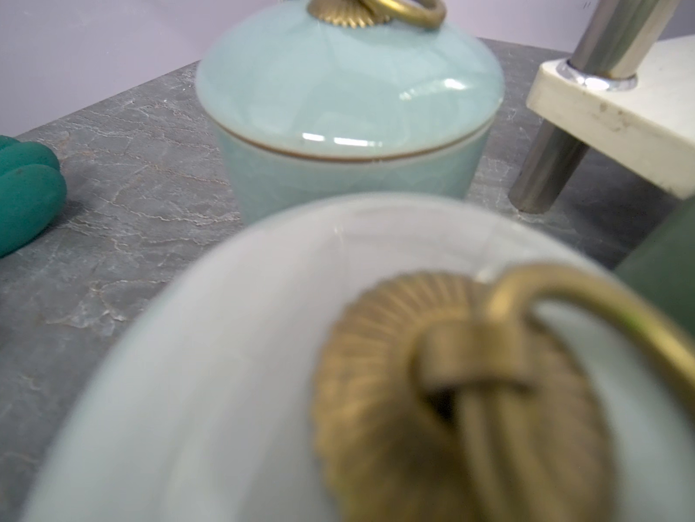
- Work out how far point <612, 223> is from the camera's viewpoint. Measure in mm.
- 160 mm
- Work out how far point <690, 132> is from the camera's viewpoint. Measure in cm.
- 9.6 cm
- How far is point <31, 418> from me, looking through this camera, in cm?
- 10.4 cm
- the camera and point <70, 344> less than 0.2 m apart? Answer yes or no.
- Yes
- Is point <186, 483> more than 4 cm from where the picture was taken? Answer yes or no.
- Yes
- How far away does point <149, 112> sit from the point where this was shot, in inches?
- 9.4 in
